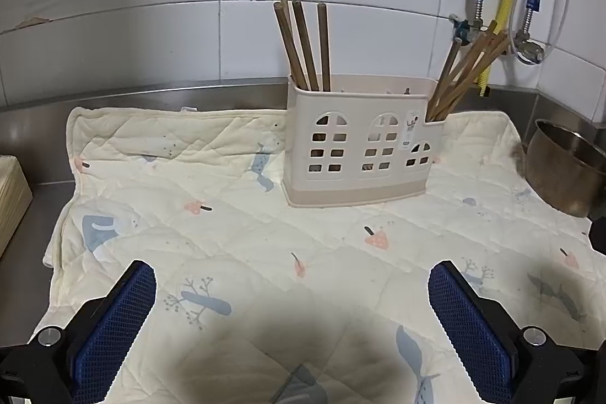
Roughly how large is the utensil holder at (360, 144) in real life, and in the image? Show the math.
Real span ~ 15.7 cm
Edges: (361, 204), (366, 75)
Span in the image = sqrt((366 - 361)**2 + (204 - 75)**2) = 129 px
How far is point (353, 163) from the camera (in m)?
0.380
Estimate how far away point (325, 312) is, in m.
0.275
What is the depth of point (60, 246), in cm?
27.6
